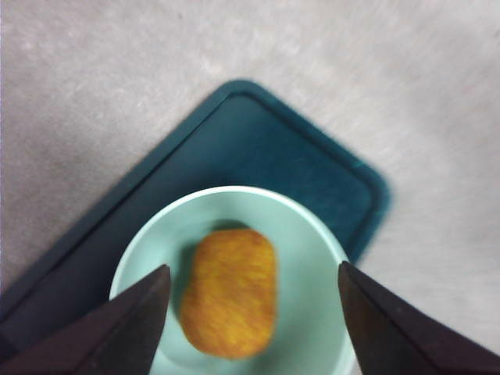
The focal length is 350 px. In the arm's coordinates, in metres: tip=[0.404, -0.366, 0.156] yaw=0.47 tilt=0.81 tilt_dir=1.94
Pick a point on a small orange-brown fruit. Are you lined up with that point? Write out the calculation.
Small orange-brown fruit: pixel (229, 291)
Going straight down, the gripper lands at: (244, 302)
Gap right in the picture ≈ -0.008 m
Gap up in the picture ≈ 0.005 m
Picture right, in the arm's axes = (cos(yaw), sin(yaw)) = (cos(0.47), sin(0.47)) = (0.892, 0.453)
Picture up, in the arm's axes = (-sin(yaw), cos(yaw)) = (-0.453, 0.892)
Move = gap right × picture right + gap up × picture up = -0.008 × (0.892, 0.453) + 0.005 × (-0.453, 0.892) = (-0.009, 0.001) m
Goal = tip + move = (0.404, -0.366) + (-0.009, 0.001) = (0.395, -0.365) m
Length of the move = √((-0.009)² + 0.001²) = 0.009 m
Lined up (within 0.02 m)? 0.009 < 0.02, so yes
